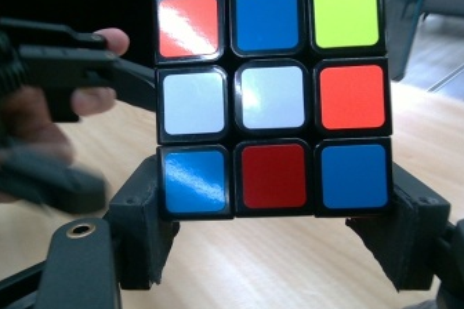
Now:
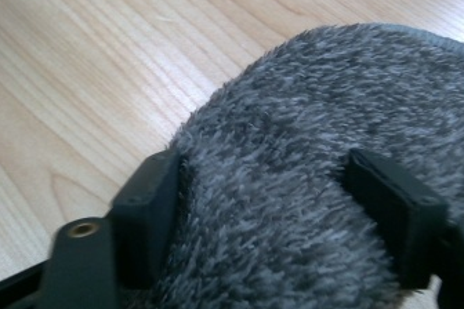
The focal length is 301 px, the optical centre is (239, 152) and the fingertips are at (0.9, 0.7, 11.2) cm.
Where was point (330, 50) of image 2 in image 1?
out of view
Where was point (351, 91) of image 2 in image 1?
out of view
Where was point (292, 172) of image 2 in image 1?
out of view
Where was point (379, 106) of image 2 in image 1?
out of view
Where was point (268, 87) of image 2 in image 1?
out of view
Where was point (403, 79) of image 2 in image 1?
out of view
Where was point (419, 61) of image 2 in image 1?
out of view
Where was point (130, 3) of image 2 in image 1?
[285, 278]
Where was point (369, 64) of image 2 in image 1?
out of view
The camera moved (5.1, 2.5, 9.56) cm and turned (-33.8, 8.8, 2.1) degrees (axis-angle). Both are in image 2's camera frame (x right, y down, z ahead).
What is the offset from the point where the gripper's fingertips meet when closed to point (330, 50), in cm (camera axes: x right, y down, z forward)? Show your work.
In image 1: out of view, so can't triangulate
Depth by eye ≈ 11.9 cm
Right of the camera = (x - centre x) · depth / focal length = (330 - 239) · 11.9 / 301 = 3.6 cm
Down from the camera = (y - centre y) · depth / focal length = (50 - 152) · 11.9 / 301 = -4.0 cm
Offset = (right, down, depth) - fingertips = (3.6, -4.0, 11.9) - (0.9, 0.7, 11.2) = (2.7, -4.7, 0.7) cm
Would closing now pinch that exact spot? no
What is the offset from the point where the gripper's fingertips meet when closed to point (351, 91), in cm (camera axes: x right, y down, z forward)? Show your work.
In image 1: out of view, so can't triangulate
Depth by eye ≈ 10.8 cm
Right of the camera = (x - centre x) · depth / focal length = (351 - 239) · 10.8 / 301 = 4.0 cm
Down from the camera = (y - centre y) · depth / focal length = (91 - 152) · 10.8 / 301 = -2.2 cm
Offset = (right, down, depth) - fingertips = (4.0, -2.2, 10.8) - (0.9, 0.7, 11.2) = (3.1, -2.9, -0.4) cm
Would closing now pinch that exact spot? no
